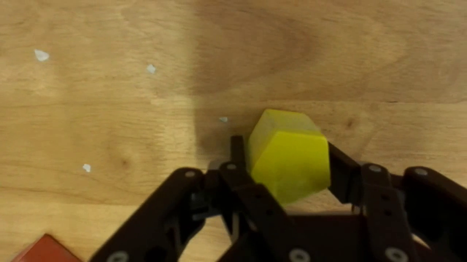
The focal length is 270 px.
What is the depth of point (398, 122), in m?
0.16
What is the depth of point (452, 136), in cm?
16.4
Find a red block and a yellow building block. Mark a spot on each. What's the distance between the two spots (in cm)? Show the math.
Red block: pixel (46, 251), depth: about 19.5 cm
Yellow building block: pixel (292, 160), depth: about 13.0 cm
Difference across the image: about 18.0 cm
Depth difference = 19.5 - 13.0 = 6.5 cm
Straight-line distance = sqrt(difference across the image^2 + depth difference^2) = sqrt(18.0^2 + 6.5^2) = 19.1 cm
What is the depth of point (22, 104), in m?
0.17
